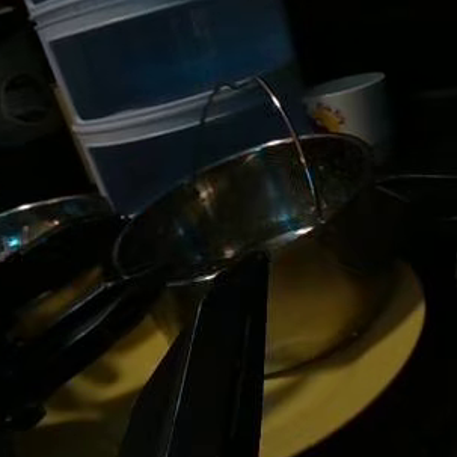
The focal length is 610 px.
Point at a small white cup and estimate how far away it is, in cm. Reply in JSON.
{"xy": [350, 106], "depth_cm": 56.3}
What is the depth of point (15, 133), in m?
0.77
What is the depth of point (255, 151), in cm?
39.4
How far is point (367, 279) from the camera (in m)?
0.30
